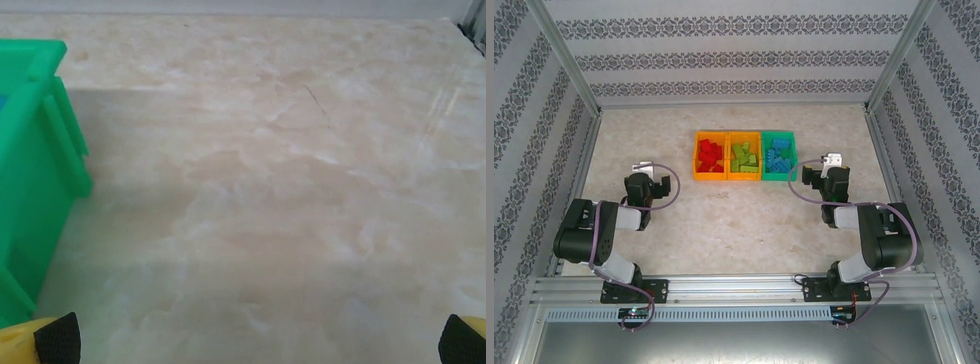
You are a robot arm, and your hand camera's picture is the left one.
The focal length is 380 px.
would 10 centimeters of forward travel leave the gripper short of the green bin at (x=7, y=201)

no

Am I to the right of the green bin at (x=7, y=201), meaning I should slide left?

yes

